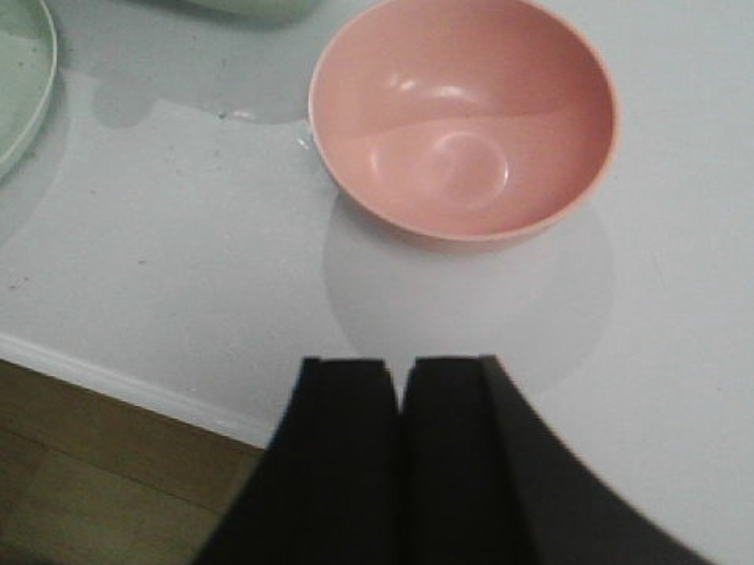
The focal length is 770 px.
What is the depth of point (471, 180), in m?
0.37
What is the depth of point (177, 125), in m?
0.40
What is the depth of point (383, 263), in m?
0.36
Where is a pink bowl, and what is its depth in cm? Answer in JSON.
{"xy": [465, 114], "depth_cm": 38.9}
